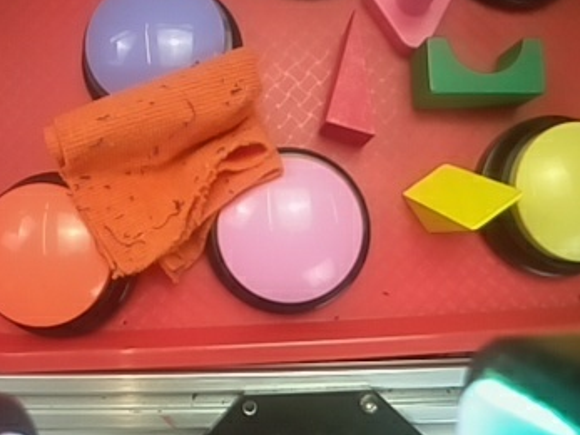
dist the red wedge seen at [353, 84] to the spot at pixel [540, 91] = 9.5 cm
the red wedge seen at [353, 84] camera depth = 28.2 cm
the yellow button seen at [577, 191] distance to camera = 27.2 cm
the spot at pixel [236, 35] depth value = 29.1 cm
the spot at pixel [206, 151] z-depth = 26.9 cm
the spot at pixel [348, 164]/the spot at pixel [72, 296] farther from lens = the spot at pixel [348, 164]
depth of the spot at pixel [513, 290] = 30.7 cm
the spot at pixel [540, 91] camera distance = 28.3 cm
